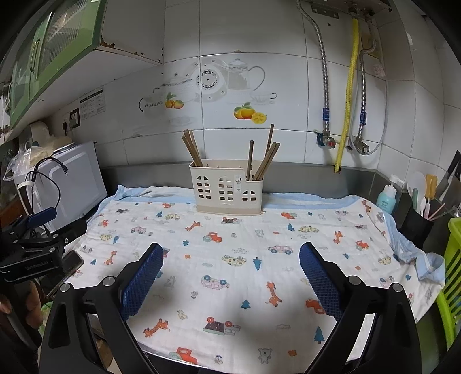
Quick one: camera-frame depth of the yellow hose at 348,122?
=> 43.3 centimeters.
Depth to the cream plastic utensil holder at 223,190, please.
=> 46.9 centimeters.
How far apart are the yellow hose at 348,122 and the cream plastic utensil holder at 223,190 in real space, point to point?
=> 44.7 centimeters.
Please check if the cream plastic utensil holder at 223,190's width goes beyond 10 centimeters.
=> Yes.
